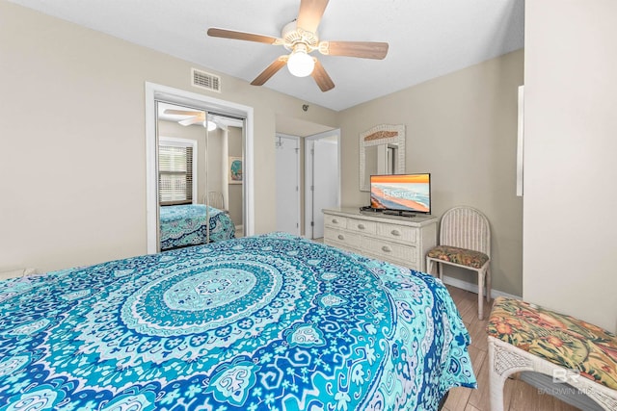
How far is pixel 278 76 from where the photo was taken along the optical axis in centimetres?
279

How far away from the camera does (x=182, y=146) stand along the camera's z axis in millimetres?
2555

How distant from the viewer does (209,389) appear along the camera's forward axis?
0.53 metres

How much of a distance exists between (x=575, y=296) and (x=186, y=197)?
322 cm

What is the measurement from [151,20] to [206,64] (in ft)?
2.18

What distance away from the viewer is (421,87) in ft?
9.53

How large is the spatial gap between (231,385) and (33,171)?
2.36m

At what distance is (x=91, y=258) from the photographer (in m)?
2.02

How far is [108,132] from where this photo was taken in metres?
2.05

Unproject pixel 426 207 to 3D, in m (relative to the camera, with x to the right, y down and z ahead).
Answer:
(1.33, 0.02, 2.63)

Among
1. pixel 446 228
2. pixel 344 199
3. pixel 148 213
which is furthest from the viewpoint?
pixel 344 199

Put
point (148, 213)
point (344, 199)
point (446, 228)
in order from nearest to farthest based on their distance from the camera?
point (148, 213) < point (446, 228) < point (344, 199)

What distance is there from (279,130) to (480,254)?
136 inches

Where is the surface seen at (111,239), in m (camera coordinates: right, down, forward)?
(-1.78, 0.30, 2.10)

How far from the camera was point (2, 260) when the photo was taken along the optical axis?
1.69 meters

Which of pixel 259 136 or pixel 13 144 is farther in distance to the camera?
pixel 259 136

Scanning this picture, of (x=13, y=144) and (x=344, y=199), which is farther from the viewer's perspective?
(x=344, y=199)

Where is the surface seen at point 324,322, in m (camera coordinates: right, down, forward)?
(0.05, 0.39, 0.78)

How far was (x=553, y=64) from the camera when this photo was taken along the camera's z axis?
1.36 metres

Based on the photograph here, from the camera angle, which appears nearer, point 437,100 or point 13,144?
point 13,144

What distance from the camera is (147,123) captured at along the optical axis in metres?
2.24

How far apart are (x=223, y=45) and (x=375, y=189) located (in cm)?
232

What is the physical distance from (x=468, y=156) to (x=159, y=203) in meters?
3.36
